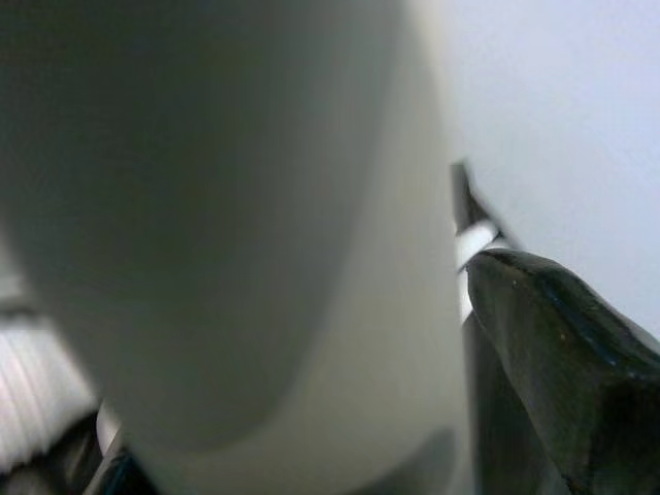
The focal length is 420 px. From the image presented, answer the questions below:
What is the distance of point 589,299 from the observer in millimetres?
68

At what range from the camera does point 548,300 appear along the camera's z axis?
0.068 metres

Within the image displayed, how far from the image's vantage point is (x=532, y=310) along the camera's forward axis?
0.230 feet

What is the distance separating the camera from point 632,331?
6.2 centimetres

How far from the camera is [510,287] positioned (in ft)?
0.257

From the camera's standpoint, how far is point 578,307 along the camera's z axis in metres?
0.066

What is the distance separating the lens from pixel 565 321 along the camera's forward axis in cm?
6.4

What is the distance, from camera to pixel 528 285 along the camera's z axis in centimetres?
7.3

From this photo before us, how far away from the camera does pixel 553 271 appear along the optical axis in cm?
7.5
